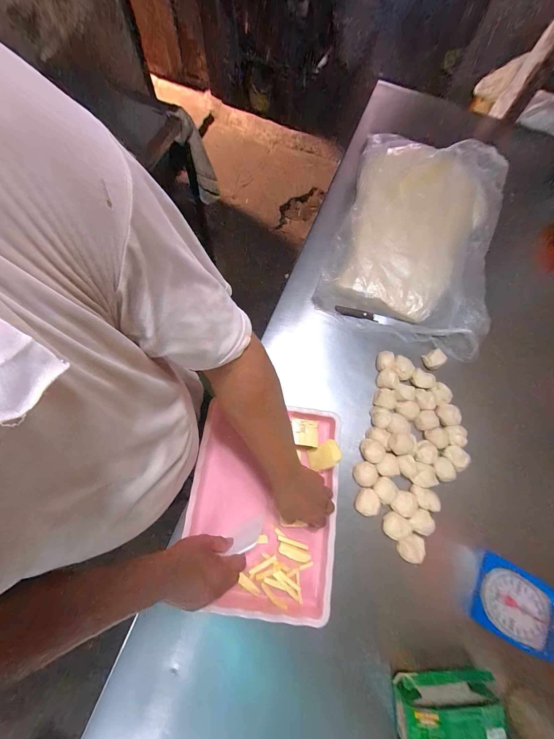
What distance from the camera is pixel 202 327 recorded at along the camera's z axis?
24.8cm

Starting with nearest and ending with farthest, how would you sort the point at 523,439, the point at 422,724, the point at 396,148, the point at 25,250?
1. the point at 25,250
2. the point at 422,724
3. the point at 523,439
4. the point at 396,148

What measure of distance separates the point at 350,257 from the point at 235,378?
0.45 m

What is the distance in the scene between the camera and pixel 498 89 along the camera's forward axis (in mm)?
1208

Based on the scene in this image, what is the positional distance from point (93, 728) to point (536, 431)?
119.8cm

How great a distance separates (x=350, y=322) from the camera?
2.110 ft

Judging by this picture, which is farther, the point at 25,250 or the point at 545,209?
the point at 545,209

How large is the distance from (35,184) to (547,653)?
764 mm

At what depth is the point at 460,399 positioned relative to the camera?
0.62m

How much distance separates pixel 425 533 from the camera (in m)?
0.50

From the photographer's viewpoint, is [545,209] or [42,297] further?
[545,209]

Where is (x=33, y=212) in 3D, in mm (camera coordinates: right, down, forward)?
(-113, -73, 123)

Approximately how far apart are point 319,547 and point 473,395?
47.9 centimetres

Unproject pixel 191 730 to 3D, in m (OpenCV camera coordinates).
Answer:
(-0.195, 0.831, 0.582)

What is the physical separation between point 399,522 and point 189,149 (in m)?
1.27

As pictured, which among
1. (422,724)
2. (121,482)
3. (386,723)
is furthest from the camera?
(386,723)

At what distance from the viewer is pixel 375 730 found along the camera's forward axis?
1.477 ft

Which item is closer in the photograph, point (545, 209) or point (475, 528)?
point (475, 528)

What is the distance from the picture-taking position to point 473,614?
488 millimetres

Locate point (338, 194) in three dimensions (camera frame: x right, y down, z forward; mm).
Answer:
(185, -526, 812)

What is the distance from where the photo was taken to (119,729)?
57.2 centimetres

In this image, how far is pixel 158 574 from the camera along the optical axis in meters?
0.34

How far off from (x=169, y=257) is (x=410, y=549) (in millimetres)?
615
